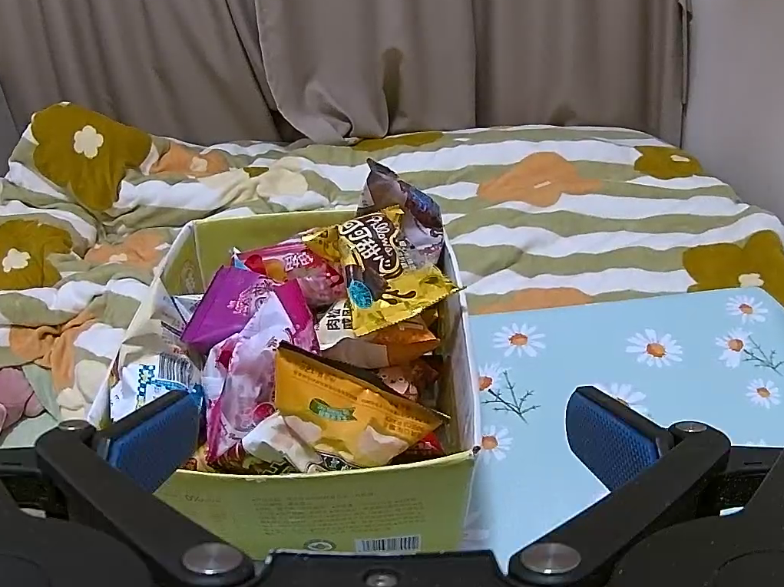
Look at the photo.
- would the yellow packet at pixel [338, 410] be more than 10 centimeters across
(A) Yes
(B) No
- (B) No
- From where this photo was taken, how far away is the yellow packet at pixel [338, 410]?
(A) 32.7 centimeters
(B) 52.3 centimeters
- (A) 32.7 centimeters
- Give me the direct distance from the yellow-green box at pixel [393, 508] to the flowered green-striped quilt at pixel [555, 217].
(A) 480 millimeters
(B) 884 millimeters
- (B) 884 millimeters
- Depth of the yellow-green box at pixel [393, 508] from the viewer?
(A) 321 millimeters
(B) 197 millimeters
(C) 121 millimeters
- (A) 321 millimeters
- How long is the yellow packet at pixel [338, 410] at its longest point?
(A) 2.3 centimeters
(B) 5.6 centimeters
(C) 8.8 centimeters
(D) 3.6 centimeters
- (C) 8.8 centimeters
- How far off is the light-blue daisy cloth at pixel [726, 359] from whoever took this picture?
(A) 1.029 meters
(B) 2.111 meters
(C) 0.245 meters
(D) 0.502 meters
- (D) 0.502 meters
